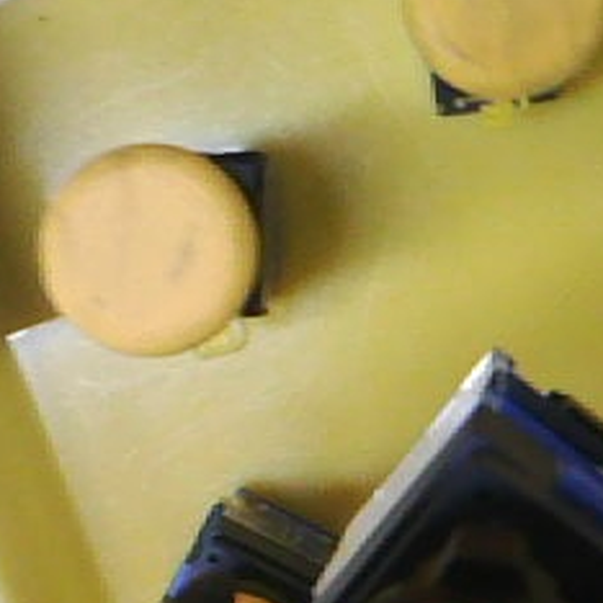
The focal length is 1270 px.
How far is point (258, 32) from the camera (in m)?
0.29
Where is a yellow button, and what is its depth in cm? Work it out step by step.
Location: (153, 233)
Edge pixels: (68, 185), (235, 314)
Size in the image = √((235 − 68)² + (314 − 185)²) = 211 px
True size ≈ 3.6 cm
Distance = focal length × true size ÷ size in the image = 1270 × 3.6 ÷ 211 = 21.7 cm
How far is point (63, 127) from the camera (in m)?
0.29
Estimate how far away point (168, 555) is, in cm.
30.3
